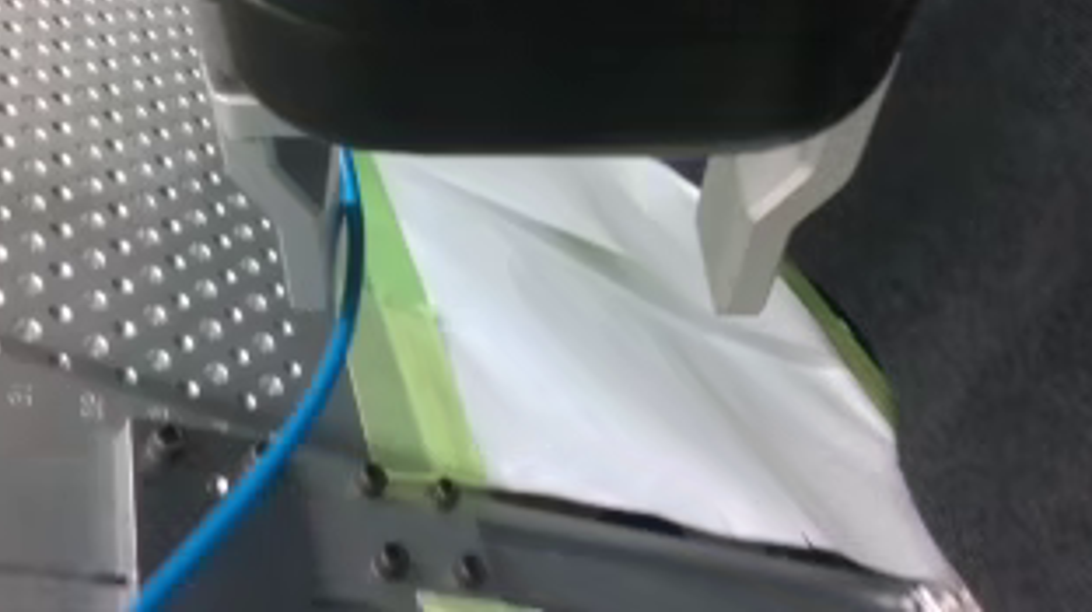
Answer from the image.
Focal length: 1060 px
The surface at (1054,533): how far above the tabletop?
0.046 m.

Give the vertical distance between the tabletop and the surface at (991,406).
0.054 m.

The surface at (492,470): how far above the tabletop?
0.000 m.

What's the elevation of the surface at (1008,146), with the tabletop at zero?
0.160 m.

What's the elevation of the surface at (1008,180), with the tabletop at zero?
0.146 m.

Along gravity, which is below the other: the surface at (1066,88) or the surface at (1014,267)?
The surface at (1014,267).

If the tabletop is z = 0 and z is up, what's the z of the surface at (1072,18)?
0.232 m.

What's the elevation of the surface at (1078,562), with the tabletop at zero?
0.047 m.

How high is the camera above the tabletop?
0.223 m.

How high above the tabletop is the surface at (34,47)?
0.000 m.

